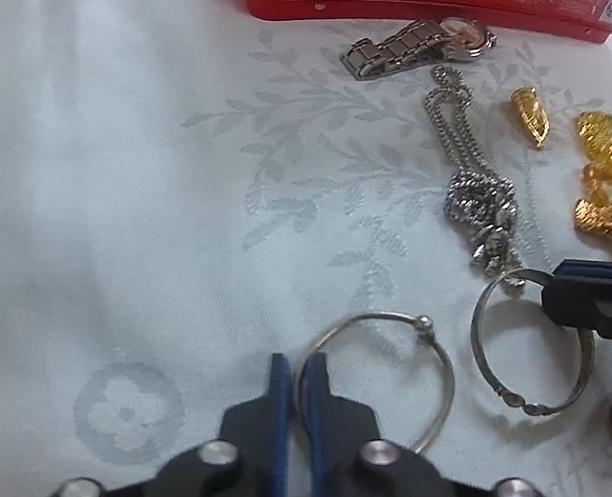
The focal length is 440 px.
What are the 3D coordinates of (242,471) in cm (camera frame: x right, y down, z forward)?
(-1.2, 4.3, 7.7)

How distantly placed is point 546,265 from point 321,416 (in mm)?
104

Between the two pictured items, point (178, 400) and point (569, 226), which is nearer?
point (178, 400)

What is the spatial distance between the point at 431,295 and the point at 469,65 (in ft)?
0.410

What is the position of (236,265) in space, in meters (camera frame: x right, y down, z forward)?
(-0.022, 0.005, 0.136)

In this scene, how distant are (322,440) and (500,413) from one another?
0.067m

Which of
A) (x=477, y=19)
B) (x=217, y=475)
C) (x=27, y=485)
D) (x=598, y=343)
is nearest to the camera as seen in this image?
(x=217, y=475)

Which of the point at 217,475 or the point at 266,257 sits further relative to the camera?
the point at 266,257

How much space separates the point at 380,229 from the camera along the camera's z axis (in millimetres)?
146

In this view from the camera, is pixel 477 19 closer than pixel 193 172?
No

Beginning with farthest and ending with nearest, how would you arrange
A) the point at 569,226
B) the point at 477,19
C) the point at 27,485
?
the point at 477,19 > the point at 569,226 > the point at 27,485

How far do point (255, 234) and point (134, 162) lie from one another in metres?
0.054

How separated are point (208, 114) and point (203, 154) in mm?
20

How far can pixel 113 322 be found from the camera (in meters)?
0.124

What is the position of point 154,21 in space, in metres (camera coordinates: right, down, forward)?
(-0.074, -0.113, 0.190)

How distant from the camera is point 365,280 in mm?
137

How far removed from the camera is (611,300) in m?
0.114

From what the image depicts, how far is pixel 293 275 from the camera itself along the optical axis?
13.6 cm

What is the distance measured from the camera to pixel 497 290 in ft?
0.456

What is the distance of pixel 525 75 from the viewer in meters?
0.196

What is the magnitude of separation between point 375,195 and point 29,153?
13.7cm

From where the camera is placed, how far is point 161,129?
158 millimetres

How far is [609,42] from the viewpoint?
23.5 cm
